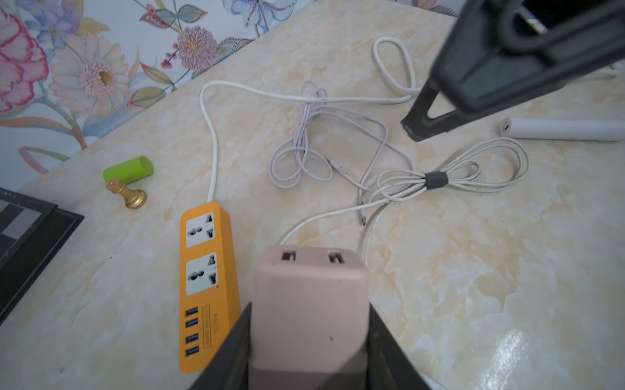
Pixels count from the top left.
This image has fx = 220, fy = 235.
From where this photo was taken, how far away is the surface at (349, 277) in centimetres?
7.1 cm

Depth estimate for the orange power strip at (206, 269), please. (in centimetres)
22.9 cm

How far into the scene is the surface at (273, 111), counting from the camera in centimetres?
38.8 cm

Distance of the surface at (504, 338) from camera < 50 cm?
yes

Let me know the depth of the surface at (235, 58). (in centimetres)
49.6 cm

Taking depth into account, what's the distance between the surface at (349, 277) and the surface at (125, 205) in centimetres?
37.3 cm

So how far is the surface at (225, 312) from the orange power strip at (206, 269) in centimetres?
4.7 cm

